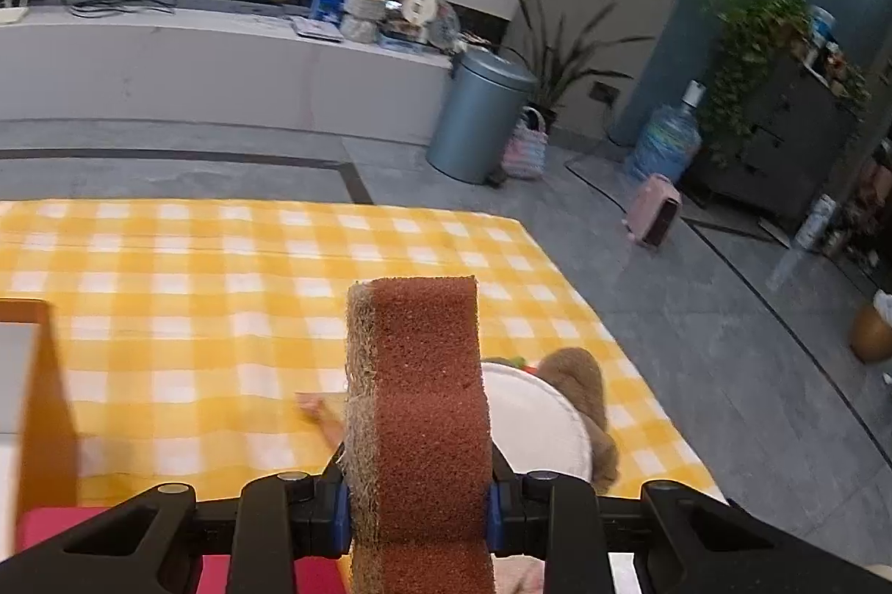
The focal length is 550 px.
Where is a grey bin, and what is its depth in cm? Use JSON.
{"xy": [488, 95], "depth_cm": 154.3}
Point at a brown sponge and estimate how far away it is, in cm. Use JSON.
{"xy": [419, 417], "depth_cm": 12.6}
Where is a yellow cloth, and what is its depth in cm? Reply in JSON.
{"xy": [194, 314], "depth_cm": 41.4}
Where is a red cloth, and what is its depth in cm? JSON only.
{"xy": [43, 520], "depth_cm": 15.0}
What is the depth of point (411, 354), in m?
0.13
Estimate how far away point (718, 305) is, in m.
1.75
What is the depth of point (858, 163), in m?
2.99
